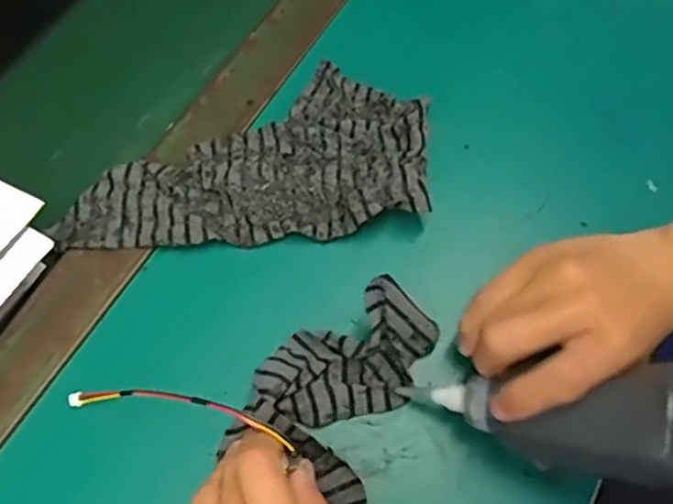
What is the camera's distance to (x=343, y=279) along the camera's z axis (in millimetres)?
448

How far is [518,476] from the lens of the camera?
37.1 centimetres

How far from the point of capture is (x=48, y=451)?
405mm

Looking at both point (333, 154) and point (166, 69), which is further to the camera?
point (166, 69)

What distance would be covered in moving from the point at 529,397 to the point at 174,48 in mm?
392

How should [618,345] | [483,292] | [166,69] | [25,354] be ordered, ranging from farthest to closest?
[166,69] → [25,354] → [483,292] → [618,345]

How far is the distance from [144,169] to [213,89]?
85 mm

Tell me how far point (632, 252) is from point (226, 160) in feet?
0.855

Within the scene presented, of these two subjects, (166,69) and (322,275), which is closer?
(322,275)

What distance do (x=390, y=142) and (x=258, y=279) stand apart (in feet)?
0.427

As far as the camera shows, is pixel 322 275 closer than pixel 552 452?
No

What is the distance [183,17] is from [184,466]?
0.355 m

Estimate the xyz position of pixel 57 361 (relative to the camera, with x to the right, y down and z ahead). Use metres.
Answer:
(-0.168, 0.066, 0.395)

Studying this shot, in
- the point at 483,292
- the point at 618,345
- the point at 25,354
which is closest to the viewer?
the point at 618,345

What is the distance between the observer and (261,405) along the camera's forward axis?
1.172 feet

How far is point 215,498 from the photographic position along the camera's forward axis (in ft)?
1.040

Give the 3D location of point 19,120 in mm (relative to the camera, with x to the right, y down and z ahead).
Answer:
(-238, -99, 492)

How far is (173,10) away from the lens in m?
0.542

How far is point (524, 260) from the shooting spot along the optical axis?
1.177 ft

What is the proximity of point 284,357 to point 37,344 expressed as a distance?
0.506 feet

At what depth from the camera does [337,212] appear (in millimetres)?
436

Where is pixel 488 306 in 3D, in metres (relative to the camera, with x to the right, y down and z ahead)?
(0.082, 0.030, 0.355)

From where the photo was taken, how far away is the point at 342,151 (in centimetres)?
44.0
